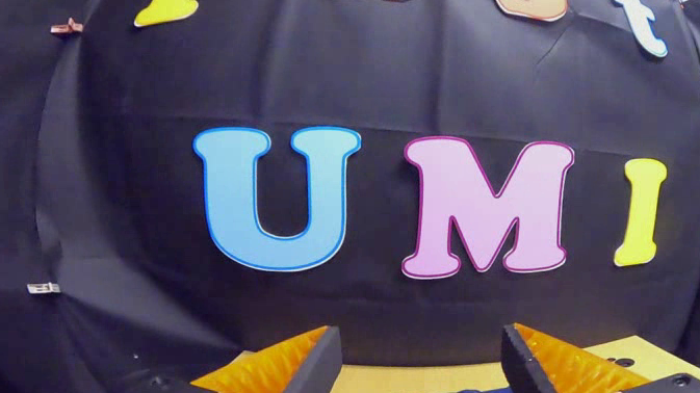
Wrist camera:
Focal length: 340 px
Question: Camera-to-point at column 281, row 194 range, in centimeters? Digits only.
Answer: 62.3

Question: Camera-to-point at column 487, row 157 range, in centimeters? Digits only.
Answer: 59.1

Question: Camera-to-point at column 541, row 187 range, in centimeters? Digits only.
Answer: 59.0

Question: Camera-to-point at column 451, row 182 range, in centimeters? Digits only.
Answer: 59.8

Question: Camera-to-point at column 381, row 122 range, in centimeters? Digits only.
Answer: 60.1

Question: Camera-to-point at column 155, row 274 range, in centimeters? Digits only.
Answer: 66.3

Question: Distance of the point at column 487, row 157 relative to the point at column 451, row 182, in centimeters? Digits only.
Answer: 9.0

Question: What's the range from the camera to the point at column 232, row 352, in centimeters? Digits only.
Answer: 67.9

